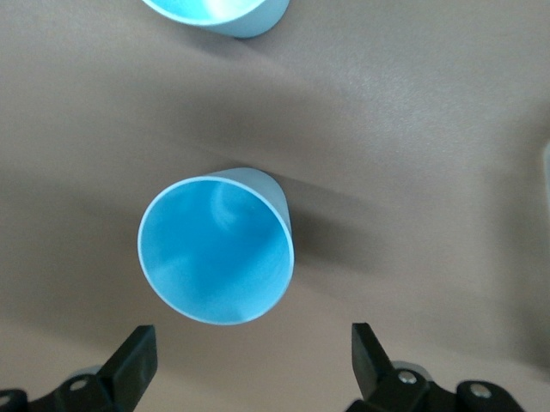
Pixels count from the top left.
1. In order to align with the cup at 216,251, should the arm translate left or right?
left
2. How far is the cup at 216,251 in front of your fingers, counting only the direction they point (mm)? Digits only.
60
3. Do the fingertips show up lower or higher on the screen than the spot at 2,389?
higher
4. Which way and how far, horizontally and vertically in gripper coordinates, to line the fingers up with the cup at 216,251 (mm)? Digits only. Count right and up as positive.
-28, 24
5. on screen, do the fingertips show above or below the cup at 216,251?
below
